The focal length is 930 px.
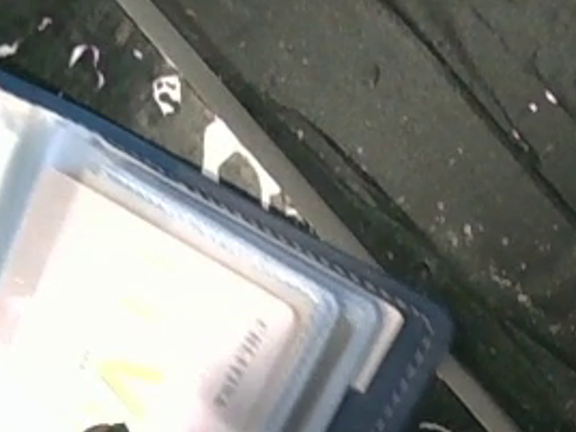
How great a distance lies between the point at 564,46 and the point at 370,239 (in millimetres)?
47

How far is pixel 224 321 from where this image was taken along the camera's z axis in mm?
164

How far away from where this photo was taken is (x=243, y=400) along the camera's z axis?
0.540ft

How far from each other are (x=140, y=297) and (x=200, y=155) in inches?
1.13

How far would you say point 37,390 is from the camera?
17.6cm

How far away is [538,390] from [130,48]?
0.099 metres

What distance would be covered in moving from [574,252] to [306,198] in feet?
0.161

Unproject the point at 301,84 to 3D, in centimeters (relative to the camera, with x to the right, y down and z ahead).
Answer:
(0.3, -2.3, 17.4)

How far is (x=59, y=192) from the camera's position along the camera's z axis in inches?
6.82

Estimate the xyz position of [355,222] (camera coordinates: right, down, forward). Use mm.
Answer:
(13, 2, 172)

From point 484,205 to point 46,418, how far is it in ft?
0.300

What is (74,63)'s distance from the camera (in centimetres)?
18.2

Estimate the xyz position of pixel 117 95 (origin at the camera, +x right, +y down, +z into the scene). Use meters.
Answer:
(-0.032, -0.022, 0.180)

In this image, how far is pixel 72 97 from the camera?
0.598 feet

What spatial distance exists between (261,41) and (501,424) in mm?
82

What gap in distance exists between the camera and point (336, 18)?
0.568 ft

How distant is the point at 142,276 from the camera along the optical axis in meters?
0.168

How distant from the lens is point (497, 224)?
169mm
